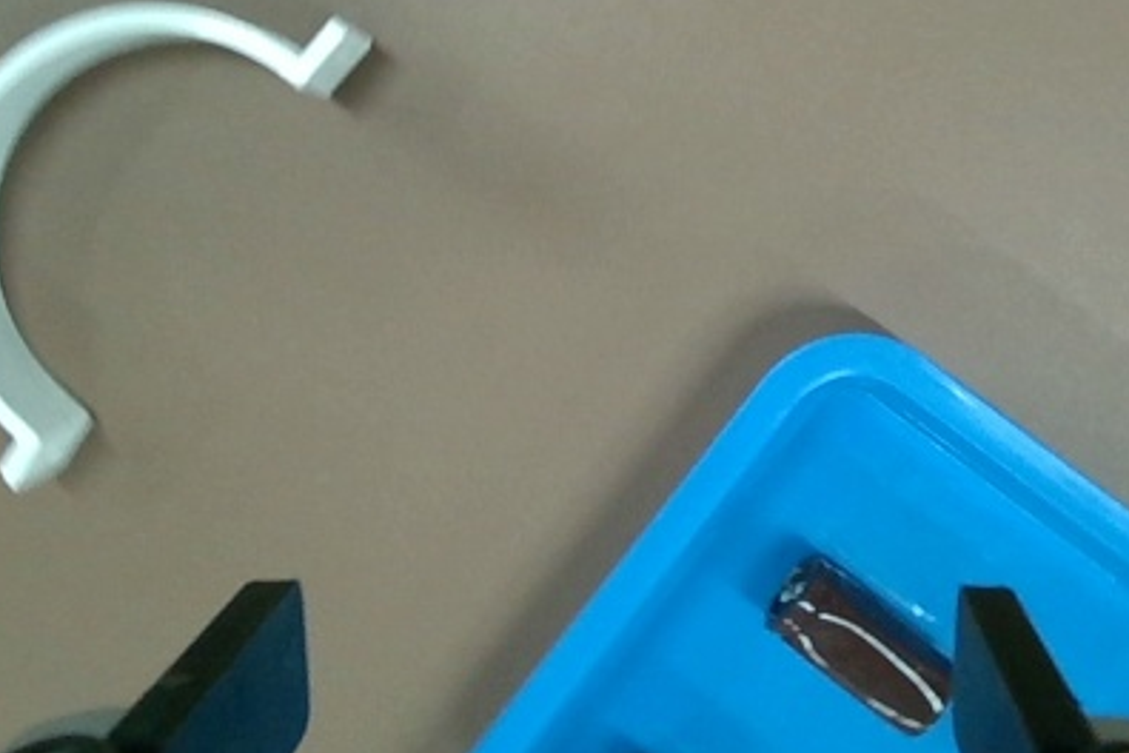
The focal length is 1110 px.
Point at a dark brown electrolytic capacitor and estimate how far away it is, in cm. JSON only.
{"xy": [833, 620], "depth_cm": 36.2}
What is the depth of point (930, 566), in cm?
38.6
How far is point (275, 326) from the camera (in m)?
0.395
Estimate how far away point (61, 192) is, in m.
0.395
